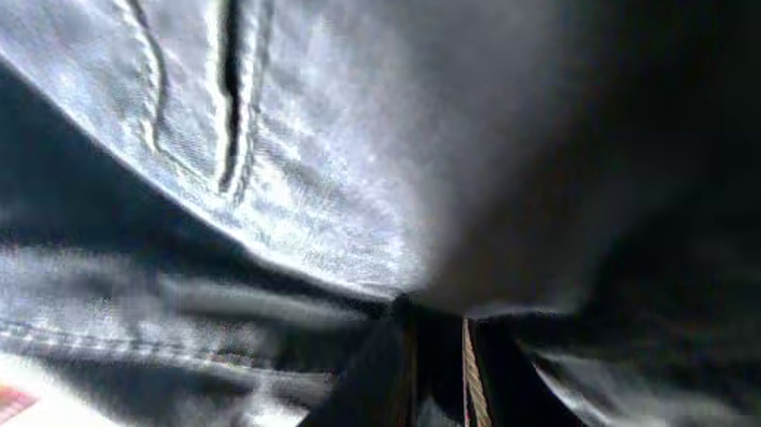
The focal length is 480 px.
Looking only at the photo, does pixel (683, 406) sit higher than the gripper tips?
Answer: No.
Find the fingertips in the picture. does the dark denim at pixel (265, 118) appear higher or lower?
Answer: Higher.
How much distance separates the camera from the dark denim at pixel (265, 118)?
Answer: 9.4 cm.
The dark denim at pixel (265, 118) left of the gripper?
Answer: Yes.
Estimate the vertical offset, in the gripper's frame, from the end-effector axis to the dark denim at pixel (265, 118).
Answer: 4.0 cm up.
